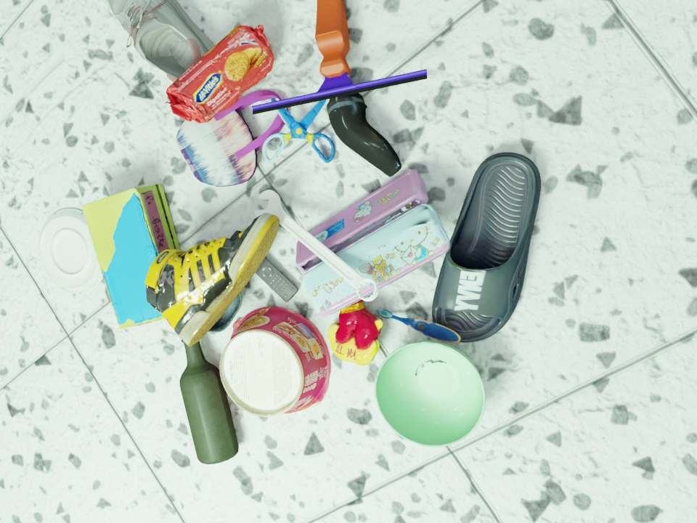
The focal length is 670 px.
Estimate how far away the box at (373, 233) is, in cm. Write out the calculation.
Opposite edges: (302, 285), (437, 214)
Actual size across the line of sight ≈ 21.3 cm
Size in the image = sqrt((437 - 302)^2 + (285 - 214)^2) = 153 px
Distance from the camera = focal length * actual size / size in the image = 670 * 21.3 / 153 = 93.3 cm
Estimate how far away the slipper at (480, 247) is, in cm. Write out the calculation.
Opposite edges: (512, 152), (465, 341)
Actual size across the line of sight ≈ 25.7 cm
Size in the image = sqrt((512 - 465)^2 + (341 - 152)^2) = 195 px
Distance from the camera = focal length * actual size / size in the image = 670 * 25.7 / 195 = 88.3 cm
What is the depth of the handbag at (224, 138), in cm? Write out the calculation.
Opposite edges: (177, 142), (281, 97)
Actual size across the line of sight ≈ 17.3 cm
Size in the image = sqrt((281 - 177)^2 + (142 - 97)^2) = 113 px
Distance from the camera = focal length * actual size / size in the image = 670 * 17.3 / 113 = 102.6 cm
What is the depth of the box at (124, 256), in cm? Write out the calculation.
Opposite edges: (120, 191), (159, 318)
Actual size across the line of sight ≈ 22.0 cm
Size in the image = sqrt((159 - 120)^2 + (318 - 191)^2) = 133 px
Distance from the camera = focal length * actual size / size in the image = 670 * 22.0 / 133 = 110.8 cm
